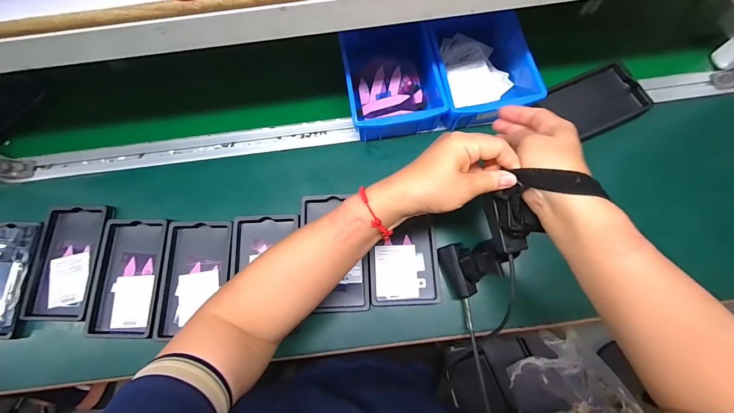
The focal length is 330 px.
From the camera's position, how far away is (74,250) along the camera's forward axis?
46.7cm

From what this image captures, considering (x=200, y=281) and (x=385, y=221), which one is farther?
(x=200, y=281)

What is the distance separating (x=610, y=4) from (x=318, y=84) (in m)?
0.71

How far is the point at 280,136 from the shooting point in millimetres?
514

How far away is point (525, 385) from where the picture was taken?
675mm

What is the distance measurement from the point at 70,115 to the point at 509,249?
2.283 feet

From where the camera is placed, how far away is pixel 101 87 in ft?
1.78

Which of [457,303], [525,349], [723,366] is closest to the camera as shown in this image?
[723,366]

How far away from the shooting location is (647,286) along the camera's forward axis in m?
0.26

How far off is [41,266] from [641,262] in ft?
2.31

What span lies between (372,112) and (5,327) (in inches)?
22.66

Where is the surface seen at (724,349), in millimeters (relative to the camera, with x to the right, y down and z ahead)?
(261, 104, 237)

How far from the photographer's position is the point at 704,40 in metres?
0.55

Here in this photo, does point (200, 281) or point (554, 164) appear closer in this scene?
point (554, 164)

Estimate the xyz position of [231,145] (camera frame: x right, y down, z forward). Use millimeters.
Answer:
(-215, -96, 513)

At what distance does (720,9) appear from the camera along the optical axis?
53.5 centimetres

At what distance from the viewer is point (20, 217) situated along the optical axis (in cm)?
48.5

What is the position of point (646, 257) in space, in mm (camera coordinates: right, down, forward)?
(227, 42, 264)

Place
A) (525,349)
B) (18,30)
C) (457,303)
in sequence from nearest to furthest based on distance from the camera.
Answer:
1. (18,30)
2. (457,303)
3. (525,349)

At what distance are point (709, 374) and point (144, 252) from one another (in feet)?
2.00

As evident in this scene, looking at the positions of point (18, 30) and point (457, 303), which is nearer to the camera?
point (18, 30)

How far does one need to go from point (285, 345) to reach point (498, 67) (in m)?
0.52

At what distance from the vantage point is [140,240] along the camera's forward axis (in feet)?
1.52
